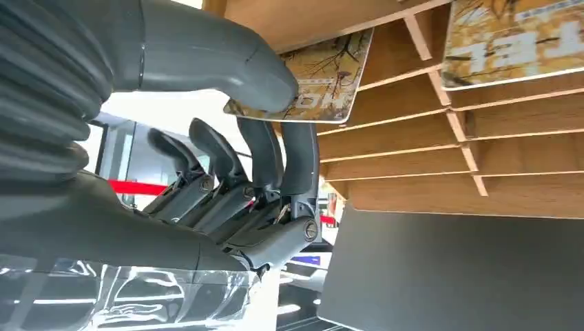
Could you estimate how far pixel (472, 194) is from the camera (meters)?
0.179 m
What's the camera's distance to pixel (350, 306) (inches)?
10.3 in
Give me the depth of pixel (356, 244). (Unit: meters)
0.280 m
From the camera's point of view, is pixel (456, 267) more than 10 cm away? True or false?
true
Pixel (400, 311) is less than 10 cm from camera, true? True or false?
false
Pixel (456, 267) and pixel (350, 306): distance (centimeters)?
9.4 cm
